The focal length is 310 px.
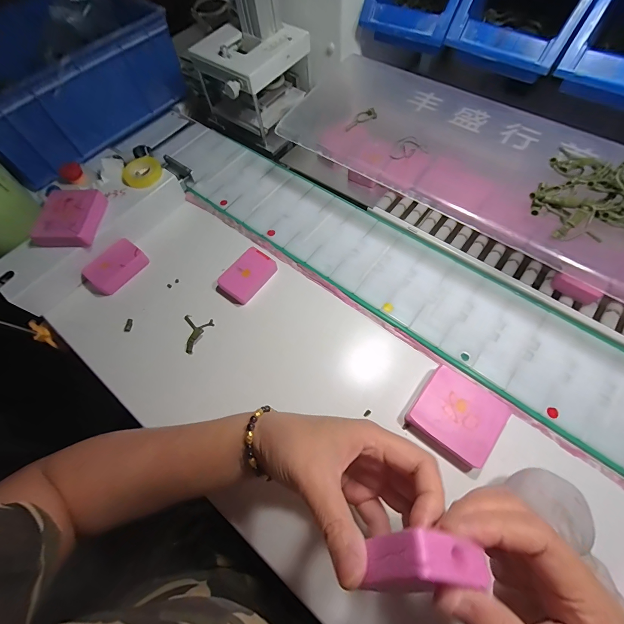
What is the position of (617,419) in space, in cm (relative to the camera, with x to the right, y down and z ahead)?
(29.9, 10.5, 30.7)

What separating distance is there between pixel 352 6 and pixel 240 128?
234 millimetres

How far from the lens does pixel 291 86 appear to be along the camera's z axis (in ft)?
1.764

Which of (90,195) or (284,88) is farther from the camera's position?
(284,88)

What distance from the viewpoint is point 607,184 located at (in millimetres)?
294

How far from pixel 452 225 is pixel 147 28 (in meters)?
0.564

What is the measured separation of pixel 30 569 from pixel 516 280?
503mm

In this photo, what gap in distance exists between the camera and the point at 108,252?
0.418 metres

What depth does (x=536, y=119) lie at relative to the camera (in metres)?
0.355

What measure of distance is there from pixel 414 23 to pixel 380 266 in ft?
0.997

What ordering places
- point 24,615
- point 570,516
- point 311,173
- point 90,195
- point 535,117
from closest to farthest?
point 24,615, point 570,516, point 535,117, point 90,195, point 311,173

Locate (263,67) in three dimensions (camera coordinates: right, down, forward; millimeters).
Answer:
(-67, -336, 431)

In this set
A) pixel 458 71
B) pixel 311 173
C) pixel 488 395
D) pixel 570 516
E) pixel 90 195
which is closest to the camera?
pixel 570 516

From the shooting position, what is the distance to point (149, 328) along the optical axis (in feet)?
1.371

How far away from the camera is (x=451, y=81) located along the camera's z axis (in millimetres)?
572

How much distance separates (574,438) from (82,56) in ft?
2.567

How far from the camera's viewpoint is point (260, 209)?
0.454 meters

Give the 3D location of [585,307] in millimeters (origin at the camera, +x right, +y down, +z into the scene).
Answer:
(319, -6, 365)

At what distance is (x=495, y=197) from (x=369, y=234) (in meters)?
0.154

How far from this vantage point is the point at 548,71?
0.336 m

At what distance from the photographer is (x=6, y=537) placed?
0.187 meters

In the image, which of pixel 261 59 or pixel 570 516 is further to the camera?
pixel 261 59

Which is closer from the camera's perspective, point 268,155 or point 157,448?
point 157,448
